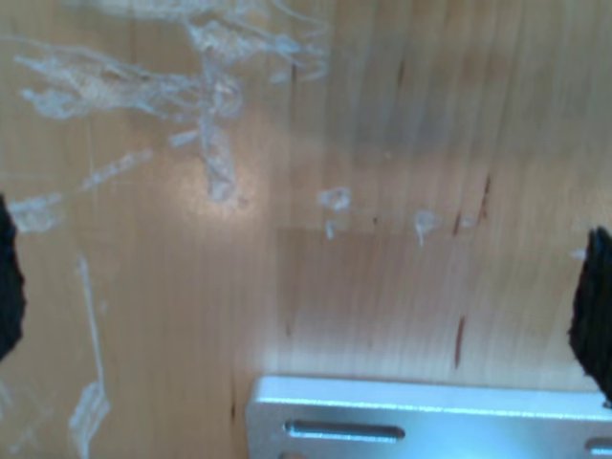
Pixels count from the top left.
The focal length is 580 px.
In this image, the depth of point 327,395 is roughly 14.6 centimeters.
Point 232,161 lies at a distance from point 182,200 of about 1.6 centimeters.
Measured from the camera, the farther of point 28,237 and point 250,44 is point 28,237.
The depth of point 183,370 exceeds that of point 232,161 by 3.2 centimeters.
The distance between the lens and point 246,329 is 14.6 centimeters.
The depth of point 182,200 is 12.9 centimeters.
